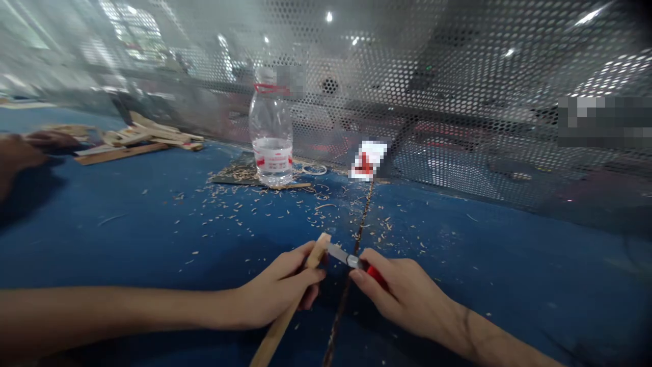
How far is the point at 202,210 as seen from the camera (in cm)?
35.1

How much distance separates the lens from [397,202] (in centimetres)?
44.1

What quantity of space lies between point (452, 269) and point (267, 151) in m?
0.483

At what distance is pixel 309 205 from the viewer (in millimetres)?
390

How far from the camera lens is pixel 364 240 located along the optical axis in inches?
12.49

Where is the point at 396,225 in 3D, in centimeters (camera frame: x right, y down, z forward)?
(16.8, 12.2, 36.3)

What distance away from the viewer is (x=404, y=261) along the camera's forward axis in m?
0.209

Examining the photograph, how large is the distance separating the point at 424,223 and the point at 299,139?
68.4 centimetres

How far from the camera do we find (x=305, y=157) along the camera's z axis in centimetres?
61.9

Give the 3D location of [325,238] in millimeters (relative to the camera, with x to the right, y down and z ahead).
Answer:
(4, 98, 221)

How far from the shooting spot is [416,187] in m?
0.526

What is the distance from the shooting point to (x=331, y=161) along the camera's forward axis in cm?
60.5

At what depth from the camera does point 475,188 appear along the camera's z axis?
588 millimetres

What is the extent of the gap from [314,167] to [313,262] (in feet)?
1.363

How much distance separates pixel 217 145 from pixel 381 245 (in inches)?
29.60

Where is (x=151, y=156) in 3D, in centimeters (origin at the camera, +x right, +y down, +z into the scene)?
(-59.3, -13.6, 54.9)

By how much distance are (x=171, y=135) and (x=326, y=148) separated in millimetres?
639

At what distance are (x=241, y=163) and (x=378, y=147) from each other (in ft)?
1.497
